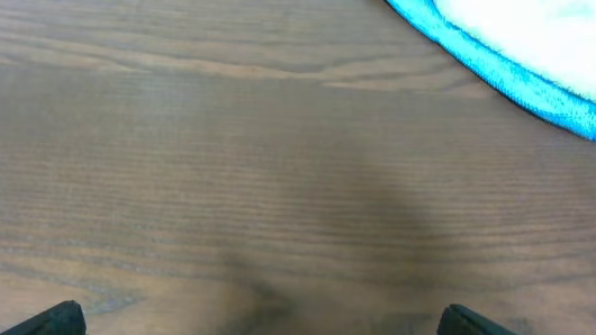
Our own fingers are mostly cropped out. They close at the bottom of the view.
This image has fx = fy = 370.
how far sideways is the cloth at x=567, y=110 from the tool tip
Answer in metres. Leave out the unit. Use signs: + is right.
0.241

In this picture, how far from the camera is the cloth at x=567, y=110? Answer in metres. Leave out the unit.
0.282

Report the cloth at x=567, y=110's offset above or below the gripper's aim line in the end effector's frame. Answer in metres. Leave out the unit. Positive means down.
-0.017

